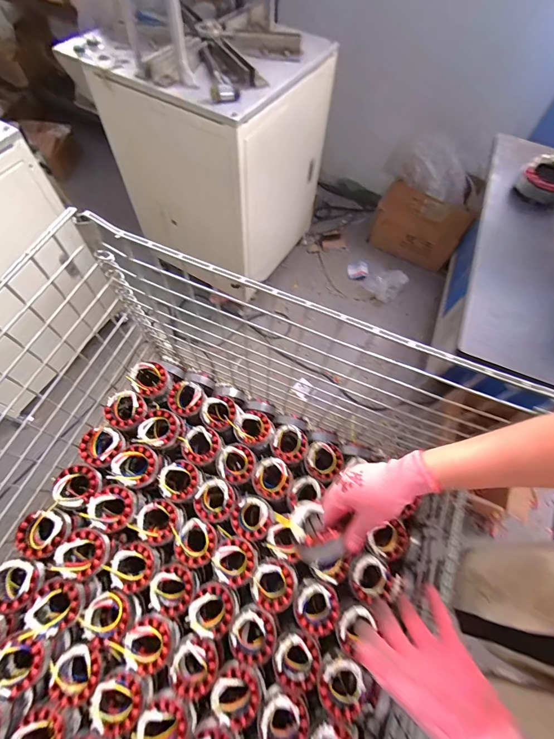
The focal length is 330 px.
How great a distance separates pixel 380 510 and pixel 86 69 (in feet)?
4.025

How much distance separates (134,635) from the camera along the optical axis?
609mm

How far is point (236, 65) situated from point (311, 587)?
1203mm

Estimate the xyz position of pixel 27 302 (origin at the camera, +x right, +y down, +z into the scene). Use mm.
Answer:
(-364, -97, 487)

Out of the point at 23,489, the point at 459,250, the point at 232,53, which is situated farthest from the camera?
the point at 459,250

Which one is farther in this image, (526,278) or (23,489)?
(23,489)

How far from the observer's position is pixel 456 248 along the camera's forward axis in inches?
56.87

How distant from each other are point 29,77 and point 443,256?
7.129 ft

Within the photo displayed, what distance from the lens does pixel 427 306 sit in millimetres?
1493

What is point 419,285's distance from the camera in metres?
1.519

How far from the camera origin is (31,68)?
5.318ft

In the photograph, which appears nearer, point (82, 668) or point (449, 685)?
point (449, 685)

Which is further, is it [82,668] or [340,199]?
[340,199]

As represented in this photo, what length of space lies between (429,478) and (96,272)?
61.5cm

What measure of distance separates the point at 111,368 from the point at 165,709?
63.0cm

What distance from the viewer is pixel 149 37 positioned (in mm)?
891

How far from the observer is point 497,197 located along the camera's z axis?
634 millimetres

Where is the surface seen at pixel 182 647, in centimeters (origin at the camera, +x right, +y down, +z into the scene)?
(-17.3, 50.9, 61.1)

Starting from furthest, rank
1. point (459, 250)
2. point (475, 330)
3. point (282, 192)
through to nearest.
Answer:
point (459, 250), point (282, 192), point (475, 330)

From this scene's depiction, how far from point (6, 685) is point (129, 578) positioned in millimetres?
216

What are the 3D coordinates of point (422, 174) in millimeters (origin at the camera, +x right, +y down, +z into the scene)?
(586, -785, 1341)

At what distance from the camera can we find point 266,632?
0.625m

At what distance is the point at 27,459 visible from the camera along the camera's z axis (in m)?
0.603
